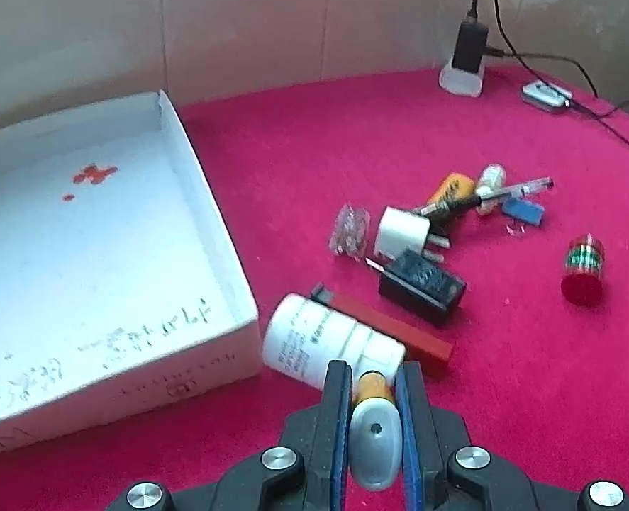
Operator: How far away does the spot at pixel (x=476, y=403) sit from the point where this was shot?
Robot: about 19.6 centimeters
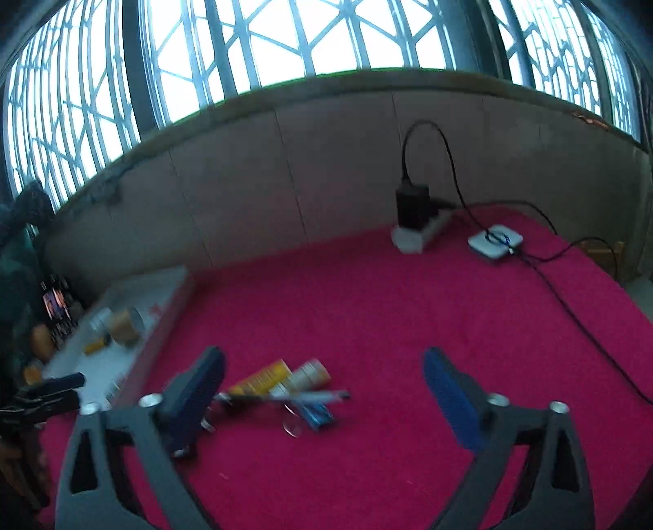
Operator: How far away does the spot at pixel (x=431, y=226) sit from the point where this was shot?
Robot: about 36.5 centimeters
